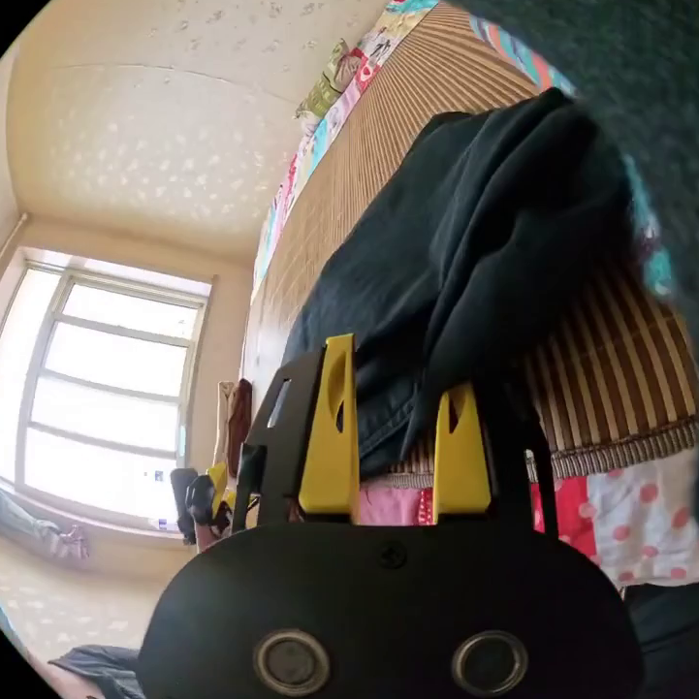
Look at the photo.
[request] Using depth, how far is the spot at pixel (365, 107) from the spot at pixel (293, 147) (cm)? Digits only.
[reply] 105.3
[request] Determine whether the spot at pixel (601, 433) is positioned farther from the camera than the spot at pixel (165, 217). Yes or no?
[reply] No
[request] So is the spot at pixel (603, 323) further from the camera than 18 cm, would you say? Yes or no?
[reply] No
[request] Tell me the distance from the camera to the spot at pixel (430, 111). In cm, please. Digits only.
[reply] 22.7
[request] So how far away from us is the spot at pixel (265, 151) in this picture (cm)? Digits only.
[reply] 124.7
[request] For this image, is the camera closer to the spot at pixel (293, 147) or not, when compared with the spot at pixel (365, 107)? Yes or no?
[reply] No
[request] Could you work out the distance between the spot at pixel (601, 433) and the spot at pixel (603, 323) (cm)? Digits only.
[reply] 4.7
